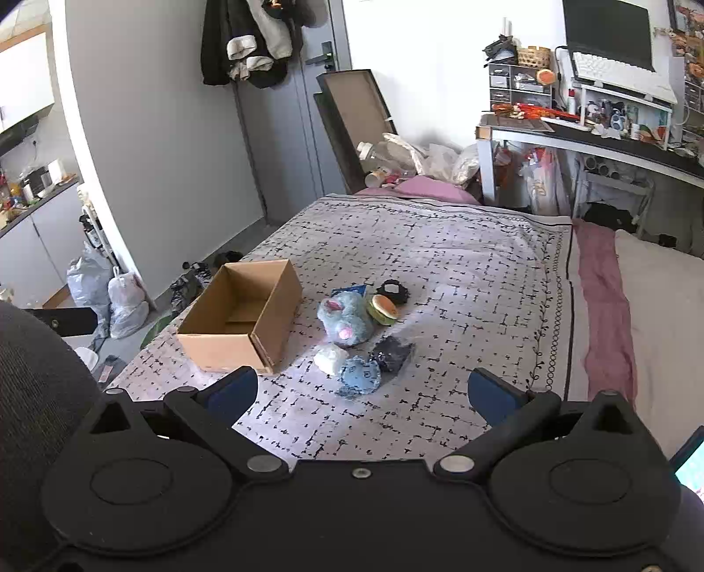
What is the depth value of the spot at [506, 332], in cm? 49.3 cm
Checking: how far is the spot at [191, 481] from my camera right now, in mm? 46 mm
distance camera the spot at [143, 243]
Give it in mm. 1359 mm
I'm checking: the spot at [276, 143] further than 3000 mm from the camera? no
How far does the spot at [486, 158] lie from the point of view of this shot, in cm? 85.4 cm
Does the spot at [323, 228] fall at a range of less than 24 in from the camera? no
